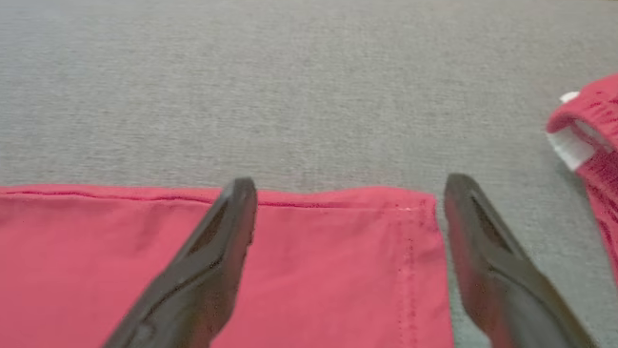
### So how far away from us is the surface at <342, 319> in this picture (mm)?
approximately 160 mm

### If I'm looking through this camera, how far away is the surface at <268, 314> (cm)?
approximately 16.3 cm

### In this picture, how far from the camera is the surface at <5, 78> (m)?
approximately 0.249 m

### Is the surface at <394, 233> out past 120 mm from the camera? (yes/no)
yes

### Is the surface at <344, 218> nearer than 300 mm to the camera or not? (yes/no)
yes

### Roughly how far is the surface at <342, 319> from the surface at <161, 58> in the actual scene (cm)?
approximately 17.3 cm

